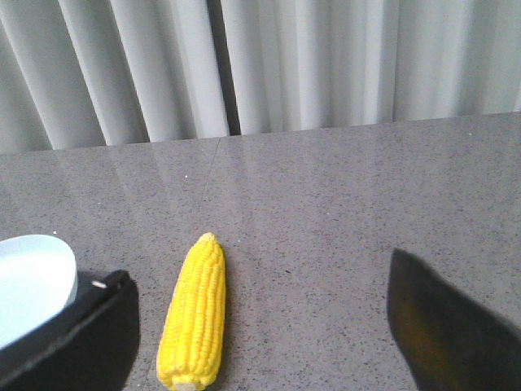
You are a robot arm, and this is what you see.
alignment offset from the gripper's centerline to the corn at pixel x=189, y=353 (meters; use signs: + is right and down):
(-0.06, 0.16)
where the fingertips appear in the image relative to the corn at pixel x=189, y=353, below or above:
above
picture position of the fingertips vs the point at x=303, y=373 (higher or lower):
higher
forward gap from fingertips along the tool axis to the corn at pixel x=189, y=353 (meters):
0.15
